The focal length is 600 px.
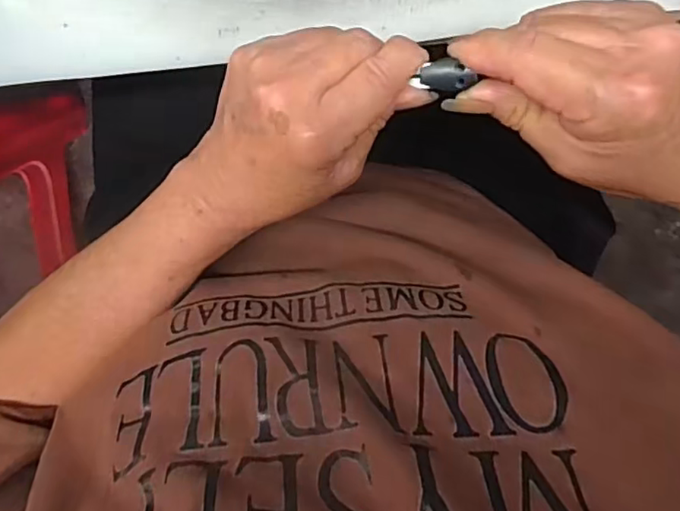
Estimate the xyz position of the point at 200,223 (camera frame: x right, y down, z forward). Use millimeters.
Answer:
(-65, -15, 270)

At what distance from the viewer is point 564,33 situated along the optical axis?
0.718 ft

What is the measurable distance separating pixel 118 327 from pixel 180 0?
169mm

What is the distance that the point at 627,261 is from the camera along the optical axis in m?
1.058

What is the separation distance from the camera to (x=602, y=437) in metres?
0.224

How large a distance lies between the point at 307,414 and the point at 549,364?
91mm

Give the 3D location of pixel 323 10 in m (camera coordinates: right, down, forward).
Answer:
(-0.010, -0.129, 0.301)

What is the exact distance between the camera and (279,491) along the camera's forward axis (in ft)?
0.688

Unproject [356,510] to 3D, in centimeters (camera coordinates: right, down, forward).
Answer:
(0.3, 7.8, 20.7)

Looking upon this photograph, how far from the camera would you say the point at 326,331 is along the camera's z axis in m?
0.258

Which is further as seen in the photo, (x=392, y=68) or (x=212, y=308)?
(x=212, y=308)

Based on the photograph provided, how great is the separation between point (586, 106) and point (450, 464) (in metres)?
0.128

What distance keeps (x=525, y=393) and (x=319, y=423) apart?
0.242ft

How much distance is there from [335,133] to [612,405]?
0.135 meters

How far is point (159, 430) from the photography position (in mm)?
231

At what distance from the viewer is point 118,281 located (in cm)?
28.3

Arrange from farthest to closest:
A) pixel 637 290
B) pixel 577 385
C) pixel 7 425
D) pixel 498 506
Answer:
pixel 637 290 > pixel 7 425 > pixel 577 385 > pixel 498 506

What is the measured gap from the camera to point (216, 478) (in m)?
0.210

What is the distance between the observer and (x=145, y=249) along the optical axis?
27.8cm

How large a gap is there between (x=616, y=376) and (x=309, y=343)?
0.366ft

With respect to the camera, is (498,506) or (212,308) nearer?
(498,506)

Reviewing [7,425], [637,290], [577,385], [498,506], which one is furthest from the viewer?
[637,290]

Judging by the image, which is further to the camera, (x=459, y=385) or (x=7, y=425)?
(x=7, y=425)
